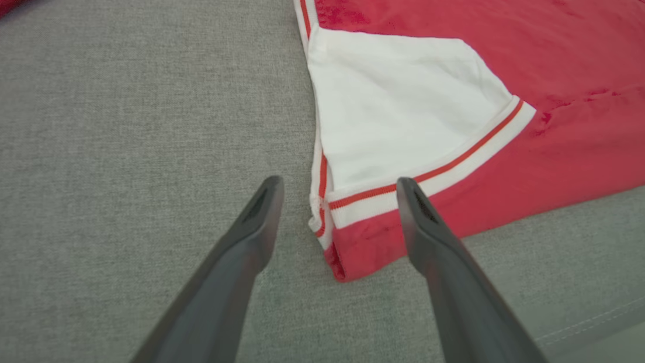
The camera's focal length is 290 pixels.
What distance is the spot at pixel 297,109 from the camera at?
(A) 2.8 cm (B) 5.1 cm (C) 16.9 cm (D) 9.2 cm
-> C
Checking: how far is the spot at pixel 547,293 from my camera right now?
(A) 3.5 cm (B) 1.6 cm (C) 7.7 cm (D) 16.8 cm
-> D
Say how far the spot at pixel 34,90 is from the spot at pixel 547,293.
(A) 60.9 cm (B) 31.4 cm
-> B
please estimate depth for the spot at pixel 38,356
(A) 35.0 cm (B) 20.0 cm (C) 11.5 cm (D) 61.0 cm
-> C
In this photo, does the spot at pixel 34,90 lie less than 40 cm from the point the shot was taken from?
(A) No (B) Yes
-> B
